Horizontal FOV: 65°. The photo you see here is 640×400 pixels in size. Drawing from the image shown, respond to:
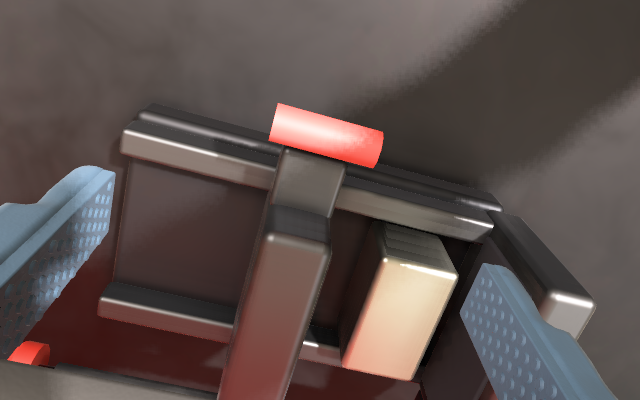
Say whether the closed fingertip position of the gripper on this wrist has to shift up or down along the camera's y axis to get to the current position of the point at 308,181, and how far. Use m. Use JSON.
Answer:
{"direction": "up", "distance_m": 0.022}

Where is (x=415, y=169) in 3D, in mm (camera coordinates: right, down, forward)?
(59, -19, 314)

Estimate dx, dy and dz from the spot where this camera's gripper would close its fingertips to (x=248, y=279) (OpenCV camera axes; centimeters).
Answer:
(-2.8, 2.3, 8.6)

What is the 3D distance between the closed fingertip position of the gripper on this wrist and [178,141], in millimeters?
134

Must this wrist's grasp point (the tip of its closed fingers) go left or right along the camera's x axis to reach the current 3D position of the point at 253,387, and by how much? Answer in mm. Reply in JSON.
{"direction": "left", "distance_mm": 25}

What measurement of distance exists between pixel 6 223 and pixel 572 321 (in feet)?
0.709

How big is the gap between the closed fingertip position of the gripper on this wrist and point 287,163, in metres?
0.075

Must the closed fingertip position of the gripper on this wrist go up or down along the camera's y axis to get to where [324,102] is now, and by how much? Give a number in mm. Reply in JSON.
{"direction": "up", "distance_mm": 71}

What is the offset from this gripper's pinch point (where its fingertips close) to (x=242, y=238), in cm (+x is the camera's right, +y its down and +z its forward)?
(-4.0, 0.9, 15.0)

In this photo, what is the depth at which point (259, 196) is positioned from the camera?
0.957 feet

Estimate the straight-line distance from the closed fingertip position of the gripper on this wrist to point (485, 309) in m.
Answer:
0.057

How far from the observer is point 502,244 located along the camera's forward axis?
0.266 m

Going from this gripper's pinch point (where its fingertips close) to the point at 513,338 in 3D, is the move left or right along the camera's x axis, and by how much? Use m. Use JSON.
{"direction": "right", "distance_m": 0.055}

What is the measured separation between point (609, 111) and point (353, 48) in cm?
15.9

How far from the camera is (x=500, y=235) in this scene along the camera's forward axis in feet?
0.887

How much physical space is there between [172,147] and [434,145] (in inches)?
6.05

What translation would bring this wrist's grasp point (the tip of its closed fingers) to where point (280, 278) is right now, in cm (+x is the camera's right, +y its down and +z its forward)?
(-1.0, 1.8, 5.7)

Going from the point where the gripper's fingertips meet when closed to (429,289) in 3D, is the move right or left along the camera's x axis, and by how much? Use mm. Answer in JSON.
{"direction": "right", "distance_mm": 63}

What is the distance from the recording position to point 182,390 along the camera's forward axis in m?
0.290

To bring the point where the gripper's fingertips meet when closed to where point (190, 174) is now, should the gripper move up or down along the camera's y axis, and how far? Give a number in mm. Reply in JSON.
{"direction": "up", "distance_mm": 29}
